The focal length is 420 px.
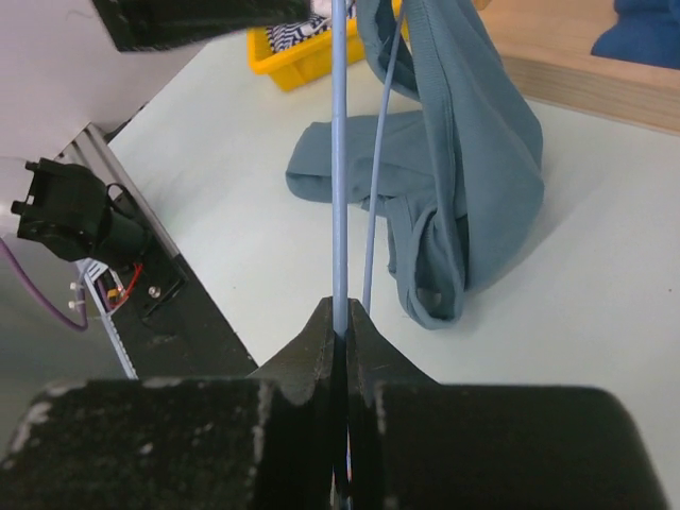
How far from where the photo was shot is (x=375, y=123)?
0.42 metres

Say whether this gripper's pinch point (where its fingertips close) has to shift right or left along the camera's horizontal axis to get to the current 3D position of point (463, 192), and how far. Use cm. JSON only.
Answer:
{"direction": "right", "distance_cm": 9.5}

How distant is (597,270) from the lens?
0.33 metres

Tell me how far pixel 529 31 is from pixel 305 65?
0.836 feet

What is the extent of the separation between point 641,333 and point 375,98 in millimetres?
356

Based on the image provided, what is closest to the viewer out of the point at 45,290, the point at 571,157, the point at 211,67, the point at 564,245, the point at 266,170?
the point at 564,245

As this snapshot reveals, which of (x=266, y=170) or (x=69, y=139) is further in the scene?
(x=69, y=139)

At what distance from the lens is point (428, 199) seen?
360 millimetres

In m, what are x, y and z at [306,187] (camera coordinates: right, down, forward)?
(-0.043, -0.078, 0.464)

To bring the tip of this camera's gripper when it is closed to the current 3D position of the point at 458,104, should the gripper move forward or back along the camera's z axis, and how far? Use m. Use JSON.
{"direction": "forward", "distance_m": 0.124}

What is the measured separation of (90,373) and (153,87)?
49.0cm

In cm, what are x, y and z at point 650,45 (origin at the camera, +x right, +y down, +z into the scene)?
(26.8, -18.6, 36.0)

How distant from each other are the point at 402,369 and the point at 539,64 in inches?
15.07

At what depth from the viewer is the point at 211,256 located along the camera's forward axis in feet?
1.61

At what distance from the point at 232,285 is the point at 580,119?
39.0 cm

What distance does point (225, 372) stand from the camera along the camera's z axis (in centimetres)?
42.3

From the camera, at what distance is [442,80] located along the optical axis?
267 mm

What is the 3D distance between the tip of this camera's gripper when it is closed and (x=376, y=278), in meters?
0.25

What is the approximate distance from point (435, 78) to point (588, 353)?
0.764 feet

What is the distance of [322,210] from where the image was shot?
455mm

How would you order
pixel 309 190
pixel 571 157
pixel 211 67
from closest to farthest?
1. pixel 571 157
2. pixel 309 190
3. pixel 211 67

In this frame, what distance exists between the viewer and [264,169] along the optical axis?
0.51m

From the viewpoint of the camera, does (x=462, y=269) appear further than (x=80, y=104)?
No

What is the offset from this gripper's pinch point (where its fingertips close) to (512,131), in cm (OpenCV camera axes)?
(12.6, -11.1, 15.7)

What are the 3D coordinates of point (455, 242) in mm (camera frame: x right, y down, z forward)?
(86, -12, 324)

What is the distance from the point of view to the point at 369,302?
15.47 inches
